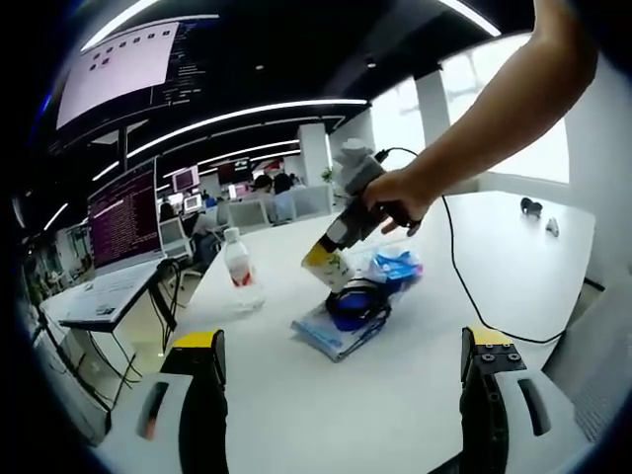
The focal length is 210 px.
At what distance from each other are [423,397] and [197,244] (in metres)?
2.975

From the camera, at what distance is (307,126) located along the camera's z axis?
5356 millimetres

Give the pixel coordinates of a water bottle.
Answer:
[237,272]

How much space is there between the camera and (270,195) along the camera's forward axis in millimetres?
2148

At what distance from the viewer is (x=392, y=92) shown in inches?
129.31

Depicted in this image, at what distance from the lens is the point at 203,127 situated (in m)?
3.682

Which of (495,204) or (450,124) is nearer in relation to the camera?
(495,204)

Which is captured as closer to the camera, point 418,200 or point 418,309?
point 418,200

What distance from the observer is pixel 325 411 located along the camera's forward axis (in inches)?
7.50

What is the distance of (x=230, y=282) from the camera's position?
1.796 feet

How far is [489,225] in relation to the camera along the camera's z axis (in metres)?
0.696

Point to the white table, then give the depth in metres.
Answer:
(395,395), 0.198 metres

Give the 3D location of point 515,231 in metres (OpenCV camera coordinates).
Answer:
(0.702, -0.049, 0.593)

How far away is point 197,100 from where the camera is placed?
2.431m

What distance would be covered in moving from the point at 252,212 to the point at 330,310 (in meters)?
2.004

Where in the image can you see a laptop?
[123,232]

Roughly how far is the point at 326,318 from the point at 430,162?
297 millimetres

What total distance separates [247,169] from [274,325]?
3.321 m

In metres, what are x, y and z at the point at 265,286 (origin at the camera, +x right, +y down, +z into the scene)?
(-0.182, 0.110, 0.509)

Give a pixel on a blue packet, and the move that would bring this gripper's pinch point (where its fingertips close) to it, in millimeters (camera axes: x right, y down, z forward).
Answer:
[341,331], offset (11, 92, 198)

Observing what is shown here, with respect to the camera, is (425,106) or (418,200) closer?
(418,200)
